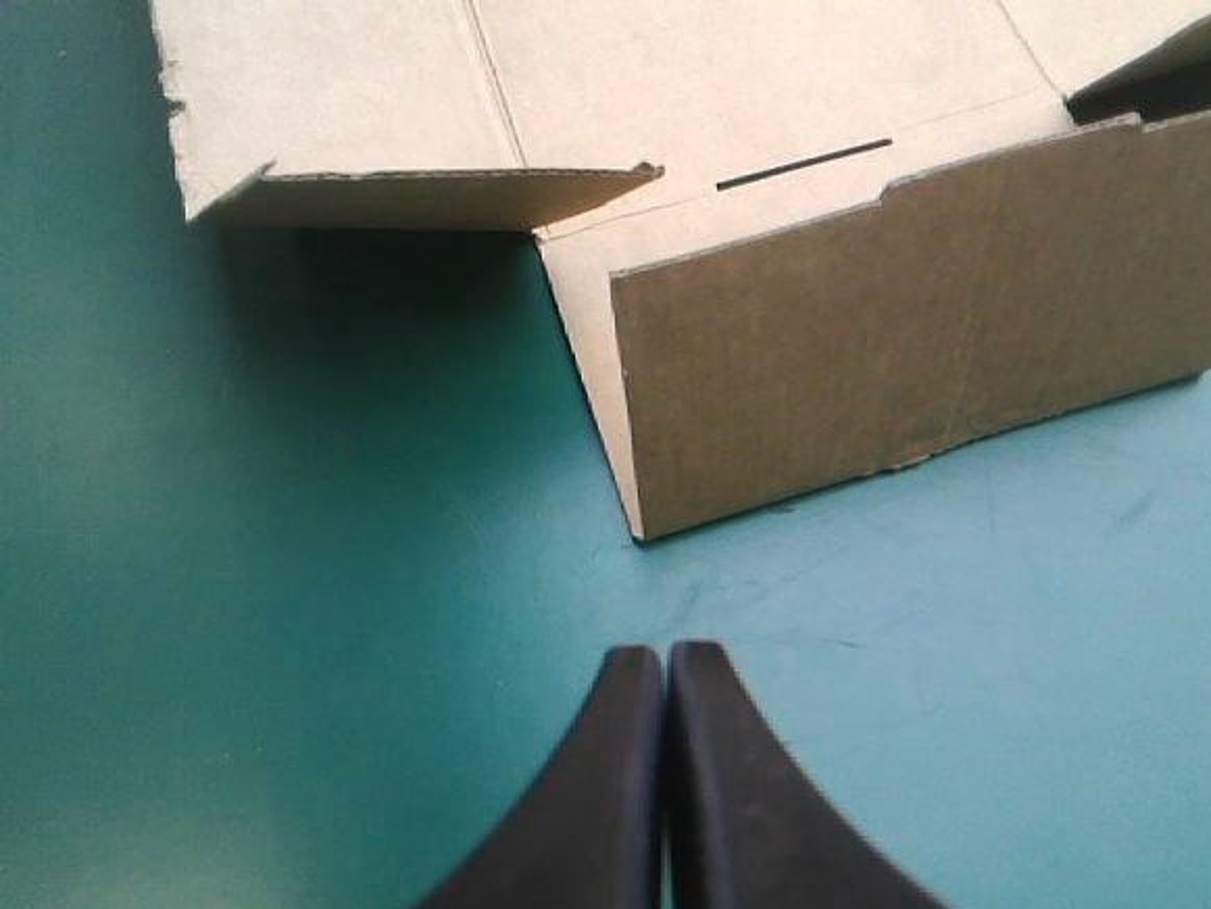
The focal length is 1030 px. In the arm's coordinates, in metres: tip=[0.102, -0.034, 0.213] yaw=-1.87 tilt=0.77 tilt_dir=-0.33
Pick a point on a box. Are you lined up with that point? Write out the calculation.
Box: at (855, 238)
Where the gripper would land, going straight down: (654, 813)
Gap right in the picture ~ 0.041 m
Gap up in the picture ~ 0.101 m
Picture right, in the arm's axes = (cos(yaw), sin(yaw)) = (cos(-1.87), sin(-1.87)) = (-0.295, -0.956)
Picture up, in the arm's axes = (-sin(yaw), cos(yaw)) = (0.956, -0.295)
Move = gap right * picture right + gap up * picture up = 0.041 * (-0.295, -0.956) + 0.101 * (0.956, -0.295) = (0.084, -0.069) m
Goal = tip + move = (0.102, -0.034) + (0.084, -0.069) = (0.186, -0.103) m
Distance to move = sqrt(0.084**2 + (-0.069)**2) = 0.109 m
Lined up (within 0.02 m)? 0.109 >= 0.02, so no
